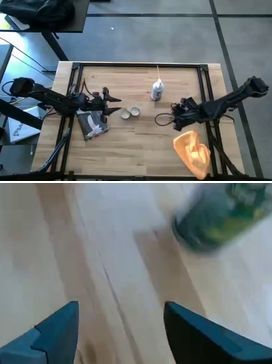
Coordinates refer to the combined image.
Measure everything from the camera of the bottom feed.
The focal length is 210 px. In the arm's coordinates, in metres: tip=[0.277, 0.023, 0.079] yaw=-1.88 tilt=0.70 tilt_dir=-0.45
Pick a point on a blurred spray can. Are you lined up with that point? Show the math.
Blurred spray can: pixel (237, 197)
Spot straight below the gripper: (105, 327)
Gap right in the image ≈ 0.090 m
Gap up in the image ≈ 0.092 m
Image right, in the arm's axes = (cos(yaw), sin(yaw)) = (cos(-1.88), sin(-1.88)) = (-0.304, -0.953)
Image up, in the arm's axes = (-sin(yaw), cos(yaw)) = (0.953, -0.304)
Move = gap right × image right + gap up × image up = 0.090 × (-0.304, -0.953) + 0.092 × (0.953, -0.304) = (0.060, -0.114) m
Target = tip + move = (0.277, 0.023) + (0.060, -0.114) = (0.337, -0.091) m
Length of the move = √(0.060² + (-0.114)²) = 0.129 m
Lined up (within 0.02 m)? 0.129 ≥ 0.02, so no
